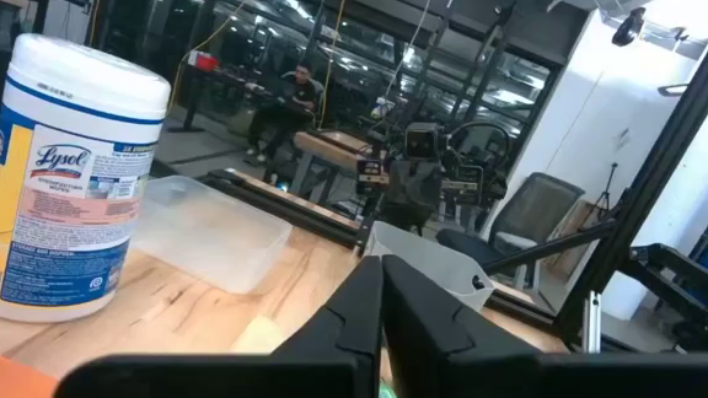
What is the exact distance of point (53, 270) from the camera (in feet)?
0.987

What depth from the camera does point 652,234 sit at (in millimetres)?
3584

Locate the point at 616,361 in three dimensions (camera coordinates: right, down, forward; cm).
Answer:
(2.3, 1.4, 3.5)

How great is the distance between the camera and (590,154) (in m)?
3.855

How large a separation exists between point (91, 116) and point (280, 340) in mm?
274

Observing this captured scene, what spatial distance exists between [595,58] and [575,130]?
679 mm

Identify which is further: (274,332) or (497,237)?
(497,237)

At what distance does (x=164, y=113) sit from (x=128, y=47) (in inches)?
196.67

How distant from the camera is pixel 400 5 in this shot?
3.967m

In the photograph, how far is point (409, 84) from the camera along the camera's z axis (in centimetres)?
388.6

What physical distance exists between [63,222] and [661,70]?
4704mm

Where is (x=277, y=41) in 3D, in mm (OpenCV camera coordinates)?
(-826, -1693, 4239)

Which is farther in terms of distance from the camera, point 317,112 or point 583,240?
point 317,112

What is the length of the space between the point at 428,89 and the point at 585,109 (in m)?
1.504

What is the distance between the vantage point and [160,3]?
168.98 inches

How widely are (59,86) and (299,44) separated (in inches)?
168.02

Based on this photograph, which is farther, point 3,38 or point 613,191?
point 613,191

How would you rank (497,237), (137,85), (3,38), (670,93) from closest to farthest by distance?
(137,85) < (497,237) < (3,38) < (670,93)

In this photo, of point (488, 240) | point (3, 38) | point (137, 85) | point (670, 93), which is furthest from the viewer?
point (670, 93)

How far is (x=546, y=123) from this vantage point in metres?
3.848

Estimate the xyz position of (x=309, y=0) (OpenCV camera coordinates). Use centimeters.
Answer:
(-47.0, -206.9, 412.0)

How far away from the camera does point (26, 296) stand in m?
0.300

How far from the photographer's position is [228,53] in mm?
4329
